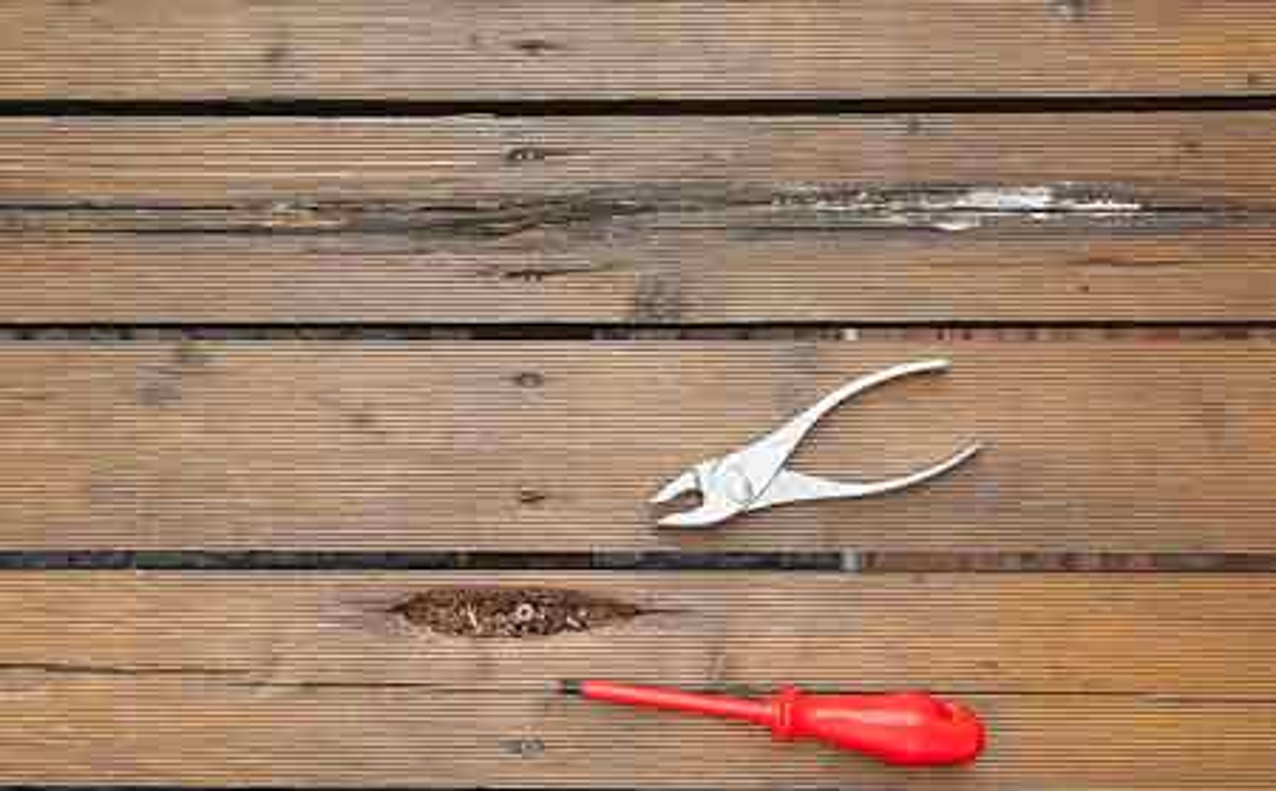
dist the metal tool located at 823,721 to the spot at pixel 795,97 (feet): 1.2
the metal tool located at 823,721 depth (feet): 4.2
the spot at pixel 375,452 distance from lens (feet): 4.4
